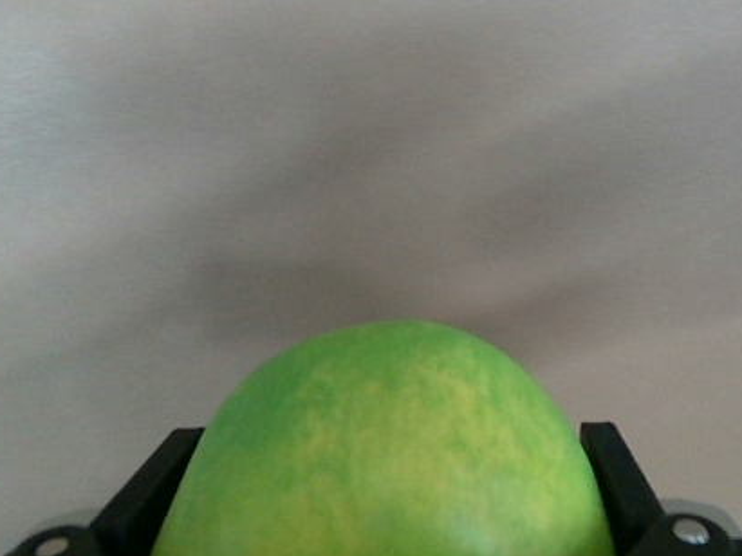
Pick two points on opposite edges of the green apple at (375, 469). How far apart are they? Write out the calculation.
Real span ≈ 6.9 cm
Edges: (186, 469), (591, 469)
Apparent span = 591 - 186 = 405 px
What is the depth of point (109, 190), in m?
0.223
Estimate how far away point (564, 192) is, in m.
0.223
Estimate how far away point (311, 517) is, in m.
0.099
